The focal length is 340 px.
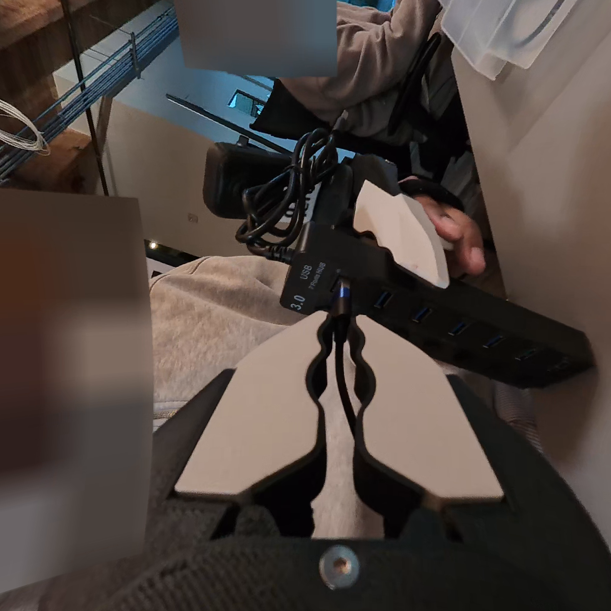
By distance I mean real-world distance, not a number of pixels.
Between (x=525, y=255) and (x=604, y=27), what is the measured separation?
0.18 m

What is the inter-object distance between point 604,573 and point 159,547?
0.239 feet

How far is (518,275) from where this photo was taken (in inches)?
9.80

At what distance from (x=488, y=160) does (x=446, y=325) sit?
0.914 feet

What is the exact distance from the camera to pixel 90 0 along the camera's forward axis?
12.328 ft

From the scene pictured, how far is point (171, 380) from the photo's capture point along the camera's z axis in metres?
0.32

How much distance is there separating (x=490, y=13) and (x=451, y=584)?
41.9 cm

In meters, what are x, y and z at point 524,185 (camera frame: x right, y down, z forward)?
(0.189, -0.101, 0.278)

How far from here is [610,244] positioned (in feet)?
0.60

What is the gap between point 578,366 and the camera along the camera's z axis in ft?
0.55

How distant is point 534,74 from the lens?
1.047 feet

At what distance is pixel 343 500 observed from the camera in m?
0.24

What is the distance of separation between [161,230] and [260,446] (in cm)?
515.7

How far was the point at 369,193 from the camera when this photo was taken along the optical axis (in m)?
0.20

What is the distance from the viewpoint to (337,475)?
25.8 centimetres

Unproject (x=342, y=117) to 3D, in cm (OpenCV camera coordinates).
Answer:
(12.2, -55.5, 106.2)

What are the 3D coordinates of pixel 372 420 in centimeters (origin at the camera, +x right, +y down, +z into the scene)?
(1.7, 2.8, 7.7)

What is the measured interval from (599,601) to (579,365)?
0.16 m
